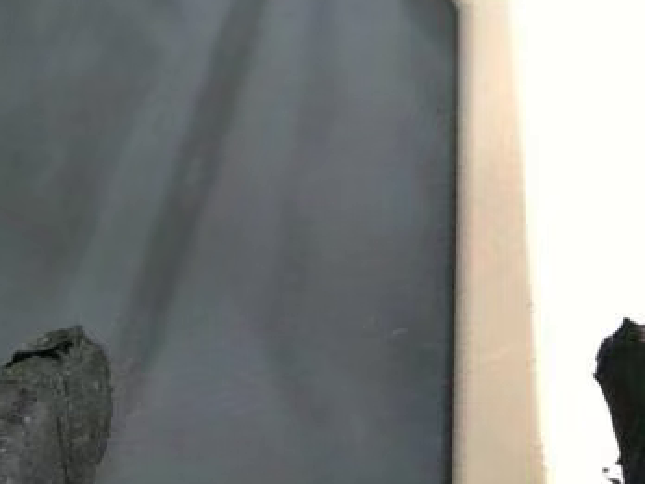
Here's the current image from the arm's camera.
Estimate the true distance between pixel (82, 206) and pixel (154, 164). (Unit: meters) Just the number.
0.020
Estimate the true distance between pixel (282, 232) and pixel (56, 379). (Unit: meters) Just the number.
0.099
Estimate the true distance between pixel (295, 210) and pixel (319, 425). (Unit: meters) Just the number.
0.054
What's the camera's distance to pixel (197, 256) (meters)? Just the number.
0.164
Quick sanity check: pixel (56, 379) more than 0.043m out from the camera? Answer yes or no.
Yes.
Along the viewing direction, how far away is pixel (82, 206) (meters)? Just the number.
0.155
